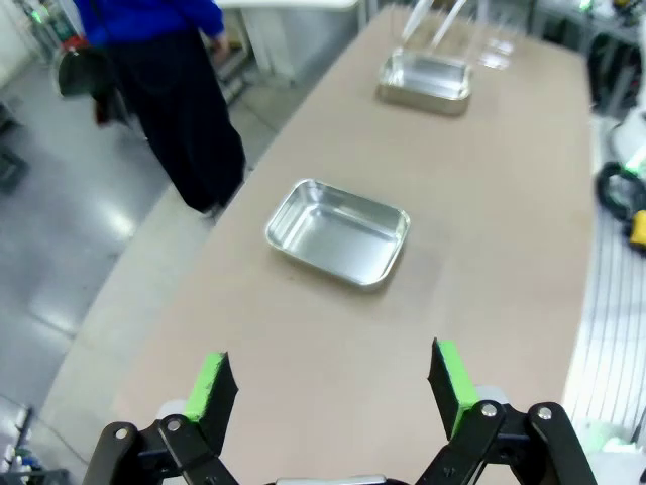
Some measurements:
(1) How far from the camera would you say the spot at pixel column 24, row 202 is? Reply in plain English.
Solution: 2.20 metres or so.
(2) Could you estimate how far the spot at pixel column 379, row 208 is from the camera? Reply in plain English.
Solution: It's roughly 0.53 metres from the lens.
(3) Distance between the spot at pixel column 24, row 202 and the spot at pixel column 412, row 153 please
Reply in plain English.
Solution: Best guess: 2.99 metres.
